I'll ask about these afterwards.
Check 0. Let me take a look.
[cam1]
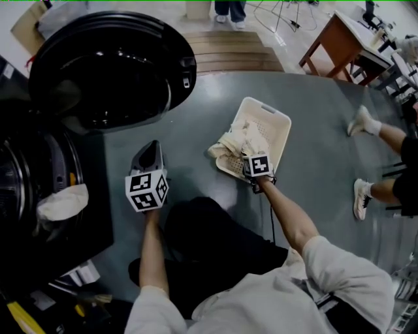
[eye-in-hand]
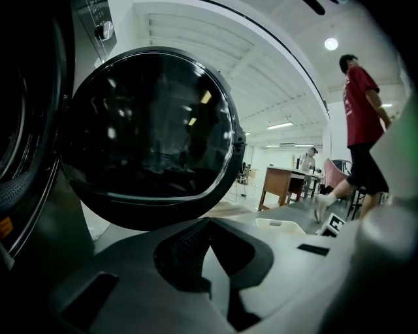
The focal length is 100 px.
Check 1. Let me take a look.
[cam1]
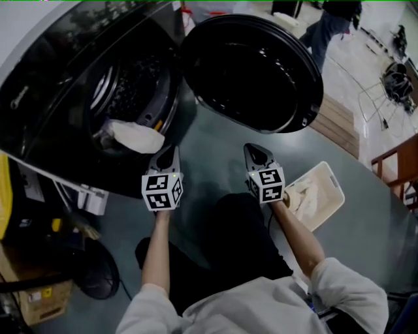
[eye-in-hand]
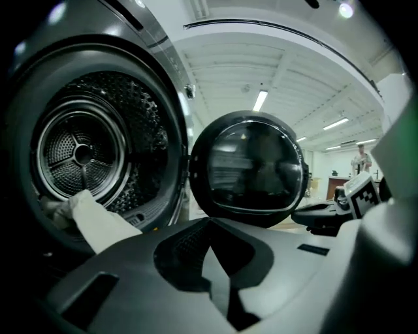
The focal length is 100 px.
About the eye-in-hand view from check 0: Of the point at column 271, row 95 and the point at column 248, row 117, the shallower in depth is the point at column 271, row 95.
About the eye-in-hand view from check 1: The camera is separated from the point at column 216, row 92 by 2.46 m.
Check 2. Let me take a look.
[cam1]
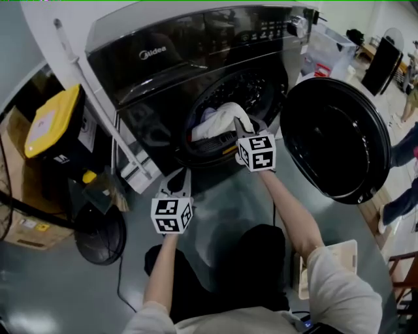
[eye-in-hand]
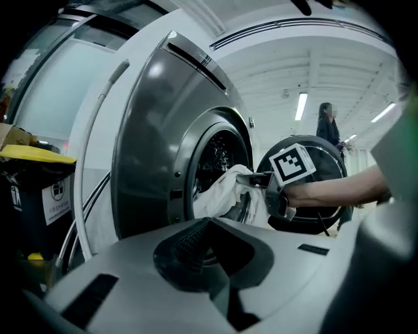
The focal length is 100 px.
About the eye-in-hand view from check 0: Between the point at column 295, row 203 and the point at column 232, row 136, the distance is 1.58 m.
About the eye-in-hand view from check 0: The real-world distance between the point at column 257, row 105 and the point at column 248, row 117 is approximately 1.07 m.
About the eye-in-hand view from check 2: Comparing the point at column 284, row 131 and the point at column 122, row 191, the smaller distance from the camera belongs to the point at column 122, row 191.
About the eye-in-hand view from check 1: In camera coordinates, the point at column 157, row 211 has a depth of 0.27 m.
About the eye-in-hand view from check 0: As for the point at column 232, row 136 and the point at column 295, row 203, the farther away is the point at column 295, row 203.
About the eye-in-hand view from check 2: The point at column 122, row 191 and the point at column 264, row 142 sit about 6.71 m from each other.
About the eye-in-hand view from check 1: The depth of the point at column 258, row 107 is 2.42 m.
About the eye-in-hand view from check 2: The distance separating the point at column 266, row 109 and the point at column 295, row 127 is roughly 1.97 m.
